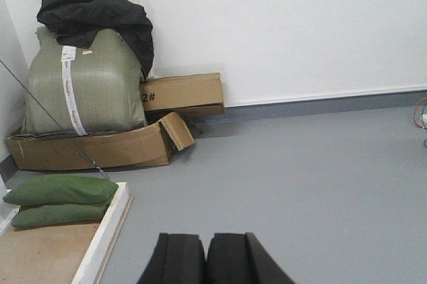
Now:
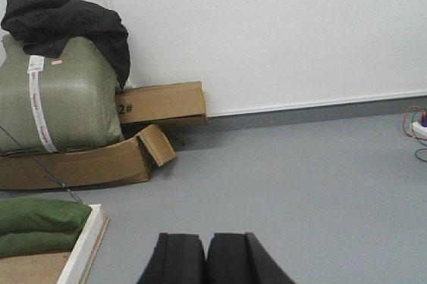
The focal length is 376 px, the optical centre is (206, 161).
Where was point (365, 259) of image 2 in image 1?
[369, 234]
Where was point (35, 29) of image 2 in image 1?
[68, 22]
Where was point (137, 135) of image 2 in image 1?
[159, 121]
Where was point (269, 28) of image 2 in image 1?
[286, 22]
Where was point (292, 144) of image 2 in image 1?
[305, 133]
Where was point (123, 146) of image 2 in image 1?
[146, 131]
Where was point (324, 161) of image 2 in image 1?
[335, 149]
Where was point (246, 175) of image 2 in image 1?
[260, 160]
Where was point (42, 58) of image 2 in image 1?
[74, 48]
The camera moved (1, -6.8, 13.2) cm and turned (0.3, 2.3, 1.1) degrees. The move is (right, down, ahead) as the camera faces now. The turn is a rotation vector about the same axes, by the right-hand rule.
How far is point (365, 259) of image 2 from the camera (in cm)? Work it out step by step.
In image 1: (369, 234)
Lens distortion: small
With the camera's turn undone = (369, 234) rotated by (-0.3, -2.3, -1.1) degrees = (353, 232)
Shift in y = 232 - 259 = -27 px
Pixels from centre = 232 - 161 = 71 px
Depth = (focal length · move down - pixels from centre · move ahead) / shift = (376 · (-6.8) - 71 · 13.2) / (-27) = (-2556.8 - 937.2) / (-27) = -3494 / (-27) = 129.4 cm
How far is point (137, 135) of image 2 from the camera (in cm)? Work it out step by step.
In image 1: (159, 121)
Lens distortion: small
With the camera's turn undone = (159, 121) rotated by (-0.3, -2.3, -1.1) degrees = (143, 124)
Shift in y = 124 - 135 = -11 px
Pixels from centre = 124 - 161 = -37 px
Depth = (focal length · move down - pixels from centre · move ahead) / shift = (376 · (-6.8) - (-37) · 13.2) / (-11) = (-2556.8 - (-488.4)) / (-11) = -2068.4 / (-11) = 188.0 cm
